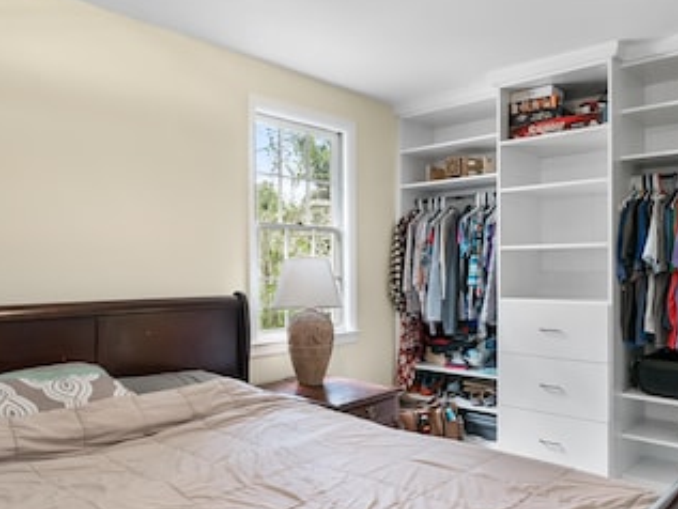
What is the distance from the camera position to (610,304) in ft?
10.2

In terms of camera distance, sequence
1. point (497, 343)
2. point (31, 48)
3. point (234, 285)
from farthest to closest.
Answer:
1. point (497, 343)
2. point (234, 285)
3. point (31, 48)

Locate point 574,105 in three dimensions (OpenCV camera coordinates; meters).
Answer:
(1.31, -0.82, 3.52)

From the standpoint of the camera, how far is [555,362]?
10.8 feet

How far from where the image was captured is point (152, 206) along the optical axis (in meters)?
2.70

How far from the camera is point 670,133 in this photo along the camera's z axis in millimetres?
3469

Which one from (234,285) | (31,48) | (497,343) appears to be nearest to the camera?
(31,48)

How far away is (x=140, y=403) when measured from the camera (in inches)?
75.2

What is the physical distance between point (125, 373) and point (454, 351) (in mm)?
2336

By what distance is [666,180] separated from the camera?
3375 mm

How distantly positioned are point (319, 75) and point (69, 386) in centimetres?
228

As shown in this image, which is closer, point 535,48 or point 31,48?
point 31,48

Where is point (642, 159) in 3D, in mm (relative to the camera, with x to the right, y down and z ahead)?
(1555, -473, 3231)

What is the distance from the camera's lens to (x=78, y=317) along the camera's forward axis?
2.30 metres

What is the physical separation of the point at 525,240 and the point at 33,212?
8.97ft

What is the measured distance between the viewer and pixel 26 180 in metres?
2.27

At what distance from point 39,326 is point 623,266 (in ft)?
9.08

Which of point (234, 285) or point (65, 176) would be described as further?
point (234, 285)

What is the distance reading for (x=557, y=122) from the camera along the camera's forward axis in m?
3.43

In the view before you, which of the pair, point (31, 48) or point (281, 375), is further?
point (281, 375)

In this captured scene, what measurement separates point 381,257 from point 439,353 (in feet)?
2.63

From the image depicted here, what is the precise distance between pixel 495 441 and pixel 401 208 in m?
1.64

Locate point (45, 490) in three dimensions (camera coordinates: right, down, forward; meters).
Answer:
(-0.72, 0.58, 1.35)
